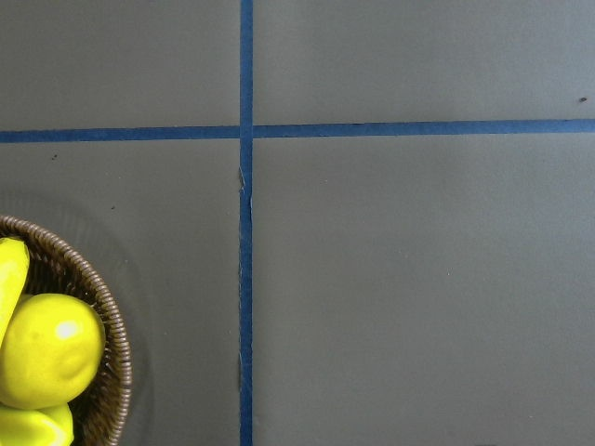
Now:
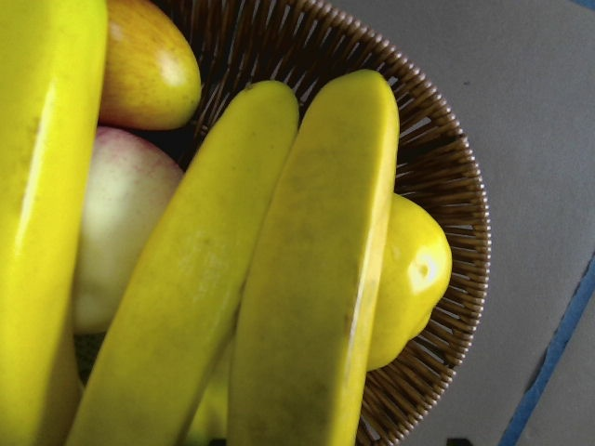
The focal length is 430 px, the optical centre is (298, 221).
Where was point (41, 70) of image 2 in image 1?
out of view
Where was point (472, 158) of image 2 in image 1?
[79, 261]
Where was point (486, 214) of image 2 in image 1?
[101, 288]
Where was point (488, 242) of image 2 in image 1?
[109, 303]
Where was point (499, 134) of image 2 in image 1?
[143, 230]
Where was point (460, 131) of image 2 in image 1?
[67, 249]
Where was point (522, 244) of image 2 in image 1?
[188, 290]
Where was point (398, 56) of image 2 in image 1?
[19, 224]
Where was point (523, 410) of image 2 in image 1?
[245, 404]
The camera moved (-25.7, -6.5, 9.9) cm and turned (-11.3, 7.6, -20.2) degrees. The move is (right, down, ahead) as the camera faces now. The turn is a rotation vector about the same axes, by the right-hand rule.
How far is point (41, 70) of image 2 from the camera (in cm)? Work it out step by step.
Same point in image 1: out of view, so can't triangulate
Estimated depth ≈ 11.4 cm
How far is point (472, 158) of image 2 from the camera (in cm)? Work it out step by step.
Same point in image 1: (79, 261)
Lens distortion: small
With the camera's turn undone = (79, 261) rotated by (11.3, -7.6, 20.2) degrees = (12, 80)
Parallax in x = 12 - 472 = -460 px
Pixels from centre = 12 - 298 = -286 px
Depth = (focal length × move right - pixels from centre × move ahead) / parallax = (430 × (-25.7) - (-286) × 9.9) / (-460) = (-11051 - (-2831.4)) / (-460) = -8219.6 / (-460) = 17.9 cm
